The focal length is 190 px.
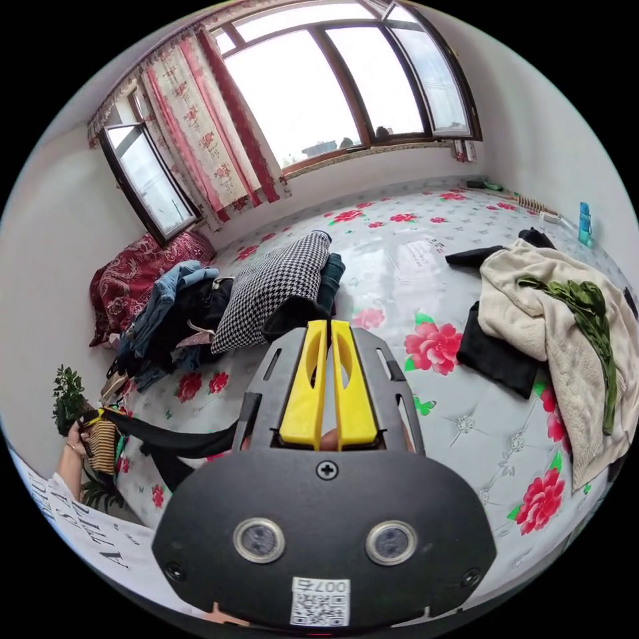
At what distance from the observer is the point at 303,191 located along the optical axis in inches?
46.49

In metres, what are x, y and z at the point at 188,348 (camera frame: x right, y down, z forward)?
(-0.396, 0.070, 0.478)

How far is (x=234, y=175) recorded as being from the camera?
104.7 cm

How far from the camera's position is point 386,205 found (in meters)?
0.974

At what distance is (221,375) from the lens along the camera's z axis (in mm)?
504

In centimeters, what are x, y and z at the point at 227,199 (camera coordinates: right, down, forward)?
(-73.6, -99.9, 118.6)

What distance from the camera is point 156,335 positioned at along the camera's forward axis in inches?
17.41

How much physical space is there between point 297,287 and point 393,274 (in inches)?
13.23

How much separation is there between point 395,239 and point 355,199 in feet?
2.650

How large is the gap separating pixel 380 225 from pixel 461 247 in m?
0.402

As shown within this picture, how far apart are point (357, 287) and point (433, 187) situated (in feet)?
4.273

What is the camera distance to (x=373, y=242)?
0.706 m

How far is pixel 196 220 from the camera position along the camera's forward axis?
140.0cm

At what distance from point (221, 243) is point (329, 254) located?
144.8 centimetres

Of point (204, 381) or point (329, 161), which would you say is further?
point (329, 161)

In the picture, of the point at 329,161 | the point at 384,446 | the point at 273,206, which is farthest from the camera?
the point at 273,206

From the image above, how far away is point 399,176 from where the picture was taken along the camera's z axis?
1067mm

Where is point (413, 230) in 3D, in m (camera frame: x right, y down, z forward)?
(0.398, -0.402, 0.681)

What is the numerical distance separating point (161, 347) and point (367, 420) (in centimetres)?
65.6

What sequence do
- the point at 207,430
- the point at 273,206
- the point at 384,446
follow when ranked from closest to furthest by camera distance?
1. the point at 384,446
2. the point at 207,430
3. the point at 273,206

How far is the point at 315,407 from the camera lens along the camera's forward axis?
68 millimetres

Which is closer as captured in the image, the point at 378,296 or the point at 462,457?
the point at 462,457

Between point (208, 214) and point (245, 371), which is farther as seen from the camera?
point (208, 214)
